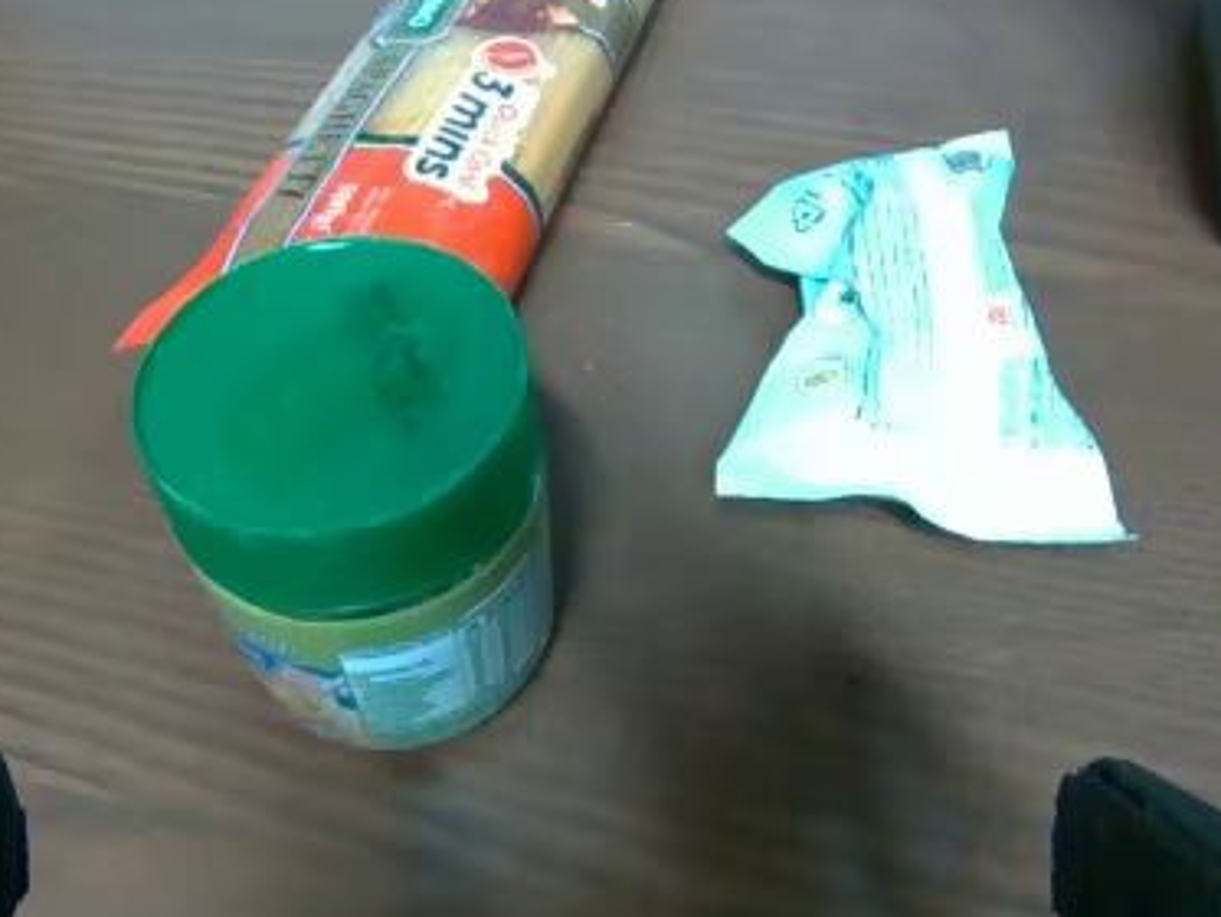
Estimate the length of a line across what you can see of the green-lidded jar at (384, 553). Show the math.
Physical size ≈ 9.6 cm
Endpoints: (283, 250), (445, 735)
Apparent size = √((445 - 283)² + (735 - 250)²) = 511 px
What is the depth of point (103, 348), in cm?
29.7
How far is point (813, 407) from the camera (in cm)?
22.9
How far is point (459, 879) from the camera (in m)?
0.20
